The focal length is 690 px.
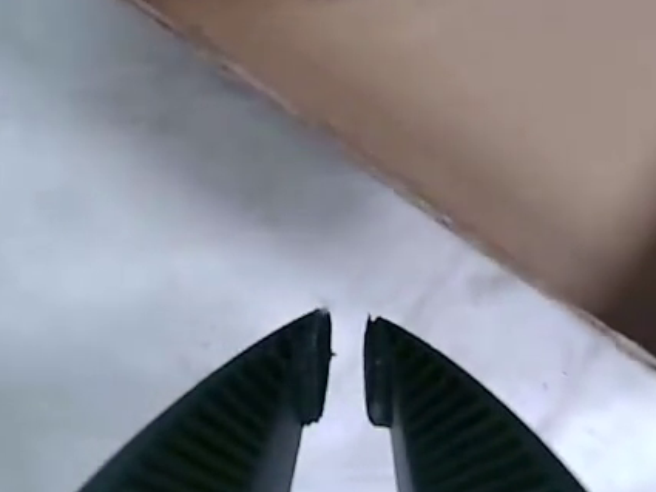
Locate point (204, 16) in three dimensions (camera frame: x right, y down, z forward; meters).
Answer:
(-0.027, -0.050, 0.156)

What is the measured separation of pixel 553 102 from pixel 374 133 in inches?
1.61

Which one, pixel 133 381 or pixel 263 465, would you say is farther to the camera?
pixel 133 381

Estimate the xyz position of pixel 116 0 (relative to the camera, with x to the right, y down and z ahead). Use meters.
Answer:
(-0.046, -0.054, 0.159)

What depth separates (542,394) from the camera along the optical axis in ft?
0.516

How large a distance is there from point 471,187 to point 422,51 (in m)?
0.032

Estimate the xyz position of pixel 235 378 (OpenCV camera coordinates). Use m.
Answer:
(-0.015, 0.022, 0.116)

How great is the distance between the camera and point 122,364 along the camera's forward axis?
0.160 m

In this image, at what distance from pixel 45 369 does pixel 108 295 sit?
2.2 centimetres

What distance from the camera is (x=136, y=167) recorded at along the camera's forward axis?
159 millimetres

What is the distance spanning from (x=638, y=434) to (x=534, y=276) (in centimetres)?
4.5

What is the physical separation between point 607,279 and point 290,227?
0.240 feet

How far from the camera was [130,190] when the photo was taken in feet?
0.524

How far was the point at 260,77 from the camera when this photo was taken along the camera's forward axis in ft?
0.512

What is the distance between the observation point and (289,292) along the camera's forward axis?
159 millimetres

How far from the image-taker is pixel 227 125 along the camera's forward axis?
158 millimetres

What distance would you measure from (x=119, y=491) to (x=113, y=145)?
0.090m

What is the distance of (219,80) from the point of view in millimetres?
158

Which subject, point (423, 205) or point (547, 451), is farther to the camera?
point (423, 205)

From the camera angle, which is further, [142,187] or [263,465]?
[142,187]

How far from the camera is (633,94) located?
0.503ft
